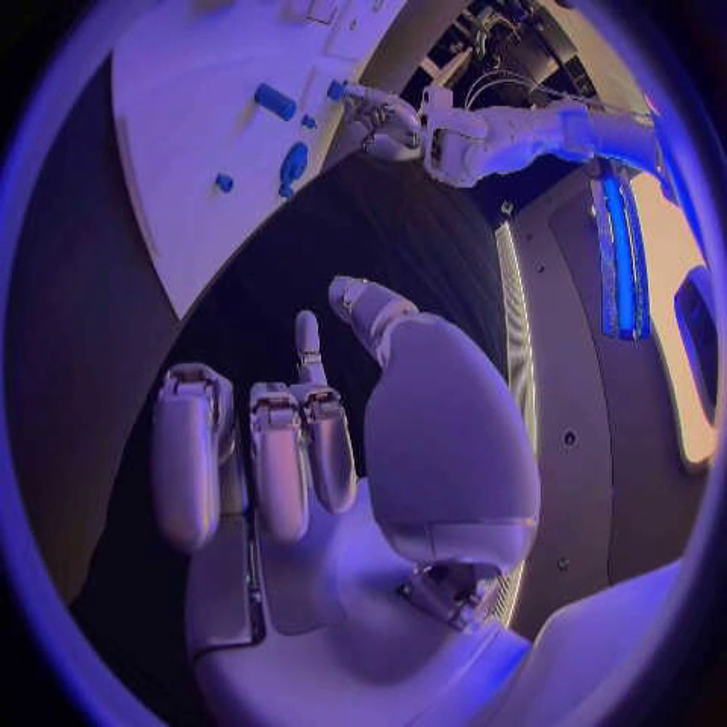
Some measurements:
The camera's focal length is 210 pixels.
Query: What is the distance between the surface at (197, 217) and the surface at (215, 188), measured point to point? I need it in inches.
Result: 1.2
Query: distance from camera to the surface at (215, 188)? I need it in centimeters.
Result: 14.8
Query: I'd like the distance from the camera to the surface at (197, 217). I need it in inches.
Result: 5.8
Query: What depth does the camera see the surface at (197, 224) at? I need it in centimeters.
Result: 15.4
